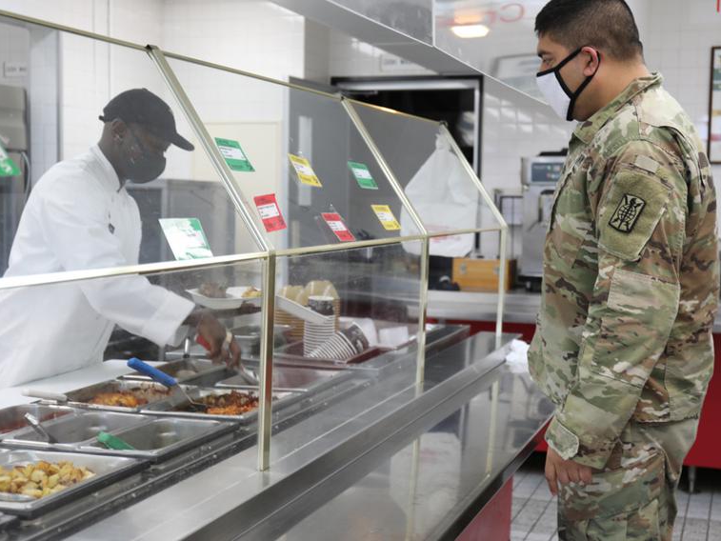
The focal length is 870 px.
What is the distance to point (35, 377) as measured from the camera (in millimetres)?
1677

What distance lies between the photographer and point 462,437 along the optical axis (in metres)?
2.24

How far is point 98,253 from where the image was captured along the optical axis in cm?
166

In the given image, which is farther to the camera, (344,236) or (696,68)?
(696,68)

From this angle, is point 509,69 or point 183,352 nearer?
point 183,352

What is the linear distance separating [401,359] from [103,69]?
129cm

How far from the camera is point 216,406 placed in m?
1.86

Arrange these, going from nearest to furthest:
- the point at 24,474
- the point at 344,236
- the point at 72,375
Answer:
the point at 24,474, the point at 72,375, the point at 344,236

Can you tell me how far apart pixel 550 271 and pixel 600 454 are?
0.40 meters

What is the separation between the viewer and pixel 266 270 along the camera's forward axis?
1.64 metres

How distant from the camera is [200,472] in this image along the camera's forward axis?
160 cm

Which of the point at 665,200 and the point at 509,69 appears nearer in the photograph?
the point at 665,200

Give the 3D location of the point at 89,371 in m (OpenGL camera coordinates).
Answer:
(-0.55, -0.21, -1.77)

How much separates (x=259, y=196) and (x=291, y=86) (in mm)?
452

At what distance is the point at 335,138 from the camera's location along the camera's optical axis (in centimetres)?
265

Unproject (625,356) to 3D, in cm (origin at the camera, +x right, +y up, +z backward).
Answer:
(50, -16, -164)

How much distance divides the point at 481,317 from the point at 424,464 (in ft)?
8.18

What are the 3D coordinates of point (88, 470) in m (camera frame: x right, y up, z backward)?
(-0.46, -0.34, -1.49)

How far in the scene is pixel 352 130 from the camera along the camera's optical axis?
8.94 feet

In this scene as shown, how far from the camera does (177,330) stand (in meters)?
1.69

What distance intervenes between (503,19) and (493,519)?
159 centimetres

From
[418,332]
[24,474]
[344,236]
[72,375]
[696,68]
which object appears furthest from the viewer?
[696,68]

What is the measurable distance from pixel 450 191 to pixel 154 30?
12.7 ft
